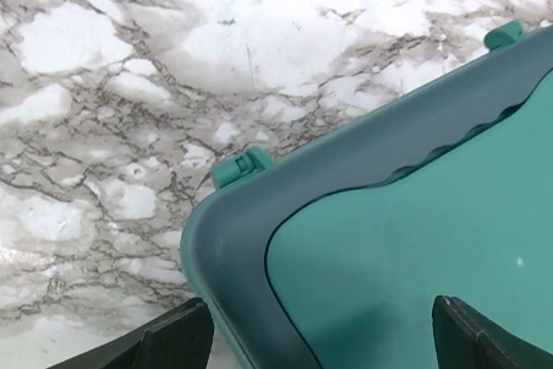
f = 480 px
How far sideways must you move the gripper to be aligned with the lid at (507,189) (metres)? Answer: right 0.070 m
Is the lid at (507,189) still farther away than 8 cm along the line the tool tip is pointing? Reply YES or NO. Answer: NO
